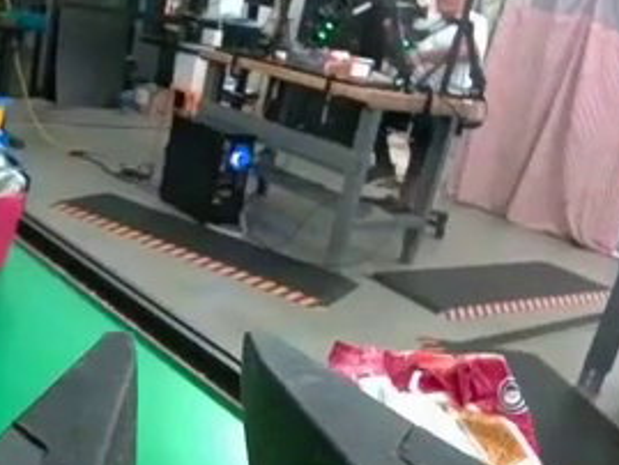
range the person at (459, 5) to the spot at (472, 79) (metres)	0.40
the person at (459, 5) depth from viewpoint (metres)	3.95
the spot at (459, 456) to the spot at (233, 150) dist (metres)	3.69
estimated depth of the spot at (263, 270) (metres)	3.13
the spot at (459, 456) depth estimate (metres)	0.07
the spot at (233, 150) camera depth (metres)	3.72
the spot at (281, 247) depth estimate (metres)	3.48
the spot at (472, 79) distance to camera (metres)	3.83
